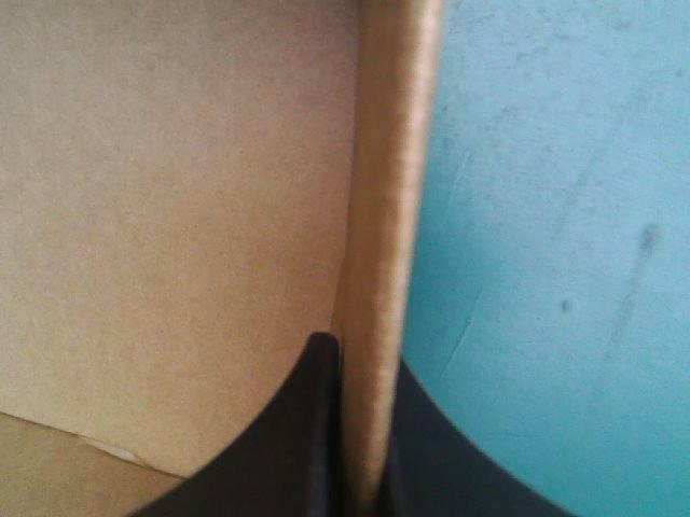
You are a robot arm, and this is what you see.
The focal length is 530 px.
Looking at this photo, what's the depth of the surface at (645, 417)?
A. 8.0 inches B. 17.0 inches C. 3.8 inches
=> A.
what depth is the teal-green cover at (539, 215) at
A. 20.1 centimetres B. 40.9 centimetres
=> A.
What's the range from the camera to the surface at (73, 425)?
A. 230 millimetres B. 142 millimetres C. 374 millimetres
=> A.
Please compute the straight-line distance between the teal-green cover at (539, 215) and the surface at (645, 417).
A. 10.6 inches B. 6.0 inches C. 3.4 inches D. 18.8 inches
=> C.
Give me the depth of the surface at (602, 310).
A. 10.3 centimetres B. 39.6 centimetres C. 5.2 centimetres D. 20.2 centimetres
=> D.
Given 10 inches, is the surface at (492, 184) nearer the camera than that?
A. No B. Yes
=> B.
